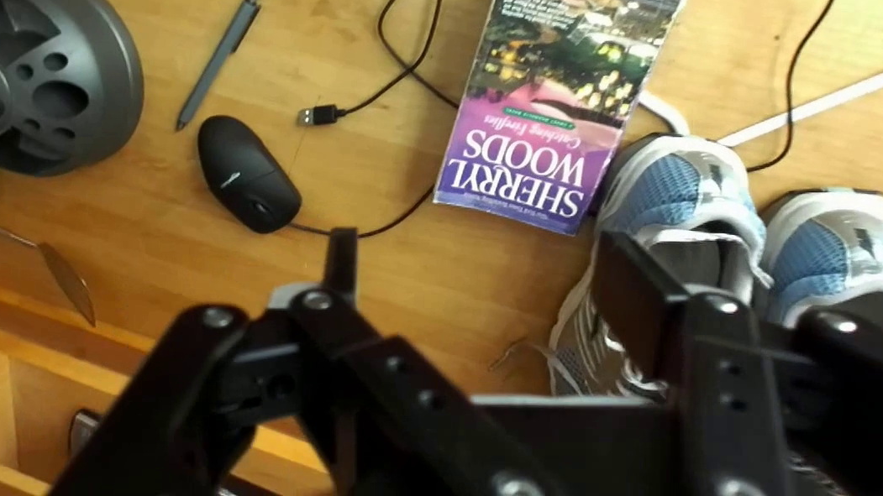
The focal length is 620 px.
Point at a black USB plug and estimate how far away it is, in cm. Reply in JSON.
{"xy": [323, 115], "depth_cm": 47.2}
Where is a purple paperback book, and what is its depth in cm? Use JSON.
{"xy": [550, 94], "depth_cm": 39.0}
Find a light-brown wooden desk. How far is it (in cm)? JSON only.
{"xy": [323, 10], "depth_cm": 44.9}
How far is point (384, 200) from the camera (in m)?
0.497
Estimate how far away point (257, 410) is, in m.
0.116
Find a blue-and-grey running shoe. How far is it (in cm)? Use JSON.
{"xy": [673, 180], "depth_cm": 35.8}
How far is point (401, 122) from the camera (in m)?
0.466
